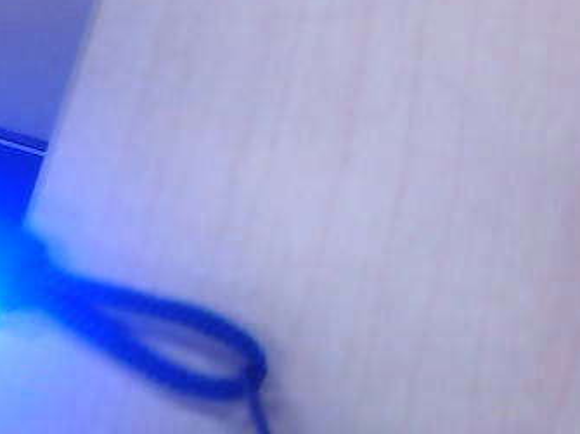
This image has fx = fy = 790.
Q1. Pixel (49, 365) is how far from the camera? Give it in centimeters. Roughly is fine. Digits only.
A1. 14

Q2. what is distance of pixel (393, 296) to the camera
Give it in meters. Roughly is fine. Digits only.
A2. 0.14

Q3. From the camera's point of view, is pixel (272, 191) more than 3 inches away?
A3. yep

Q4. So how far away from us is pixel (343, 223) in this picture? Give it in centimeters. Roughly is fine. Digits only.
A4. 15

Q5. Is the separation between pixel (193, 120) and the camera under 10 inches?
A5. yep

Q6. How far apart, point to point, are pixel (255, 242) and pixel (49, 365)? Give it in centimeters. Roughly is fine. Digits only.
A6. 4

